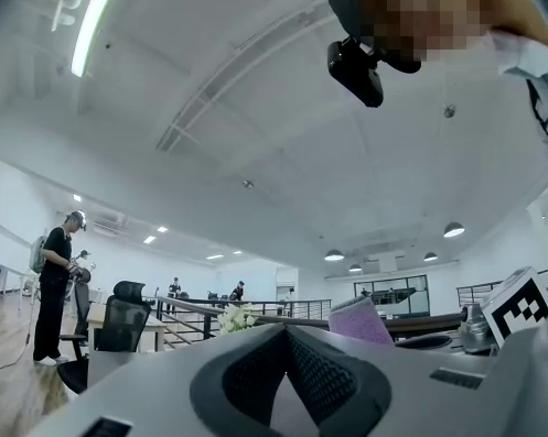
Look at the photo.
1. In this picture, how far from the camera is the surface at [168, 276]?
Roughly 5.39 m
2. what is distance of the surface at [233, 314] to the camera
Roughly 0.69 m
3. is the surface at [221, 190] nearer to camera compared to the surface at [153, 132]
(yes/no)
No
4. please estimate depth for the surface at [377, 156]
Roughly 2.95 m
